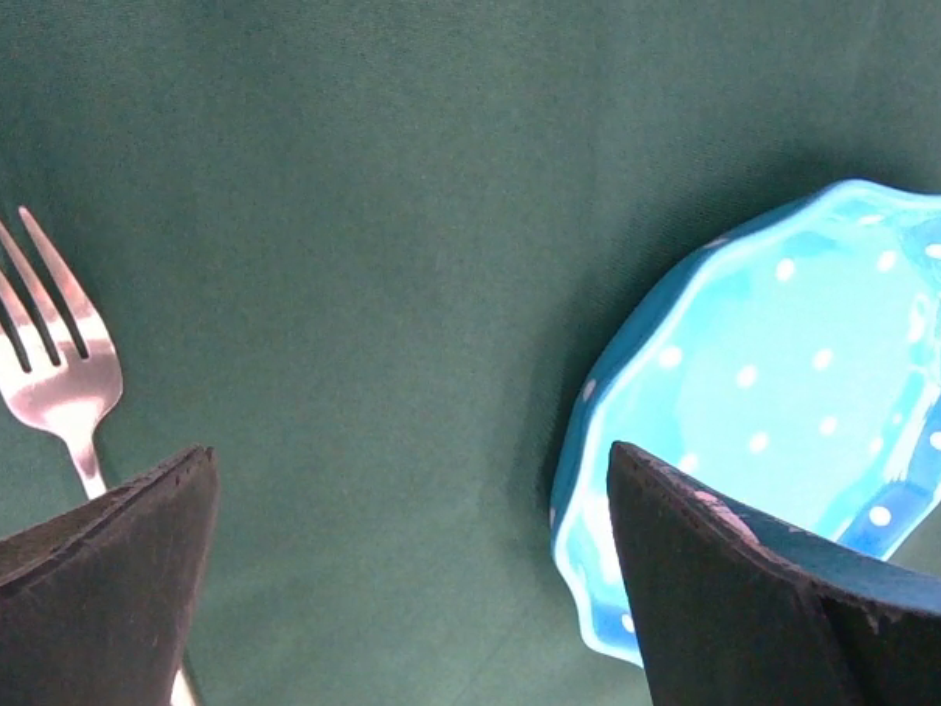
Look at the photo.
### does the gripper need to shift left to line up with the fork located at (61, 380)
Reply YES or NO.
YES

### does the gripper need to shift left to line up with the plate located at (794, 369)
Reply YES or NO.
NO

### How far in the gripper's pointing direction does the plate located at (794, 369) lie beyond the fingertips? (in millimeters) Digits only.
78

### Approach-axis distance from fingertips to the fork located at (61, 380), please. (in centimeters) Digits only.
2.2

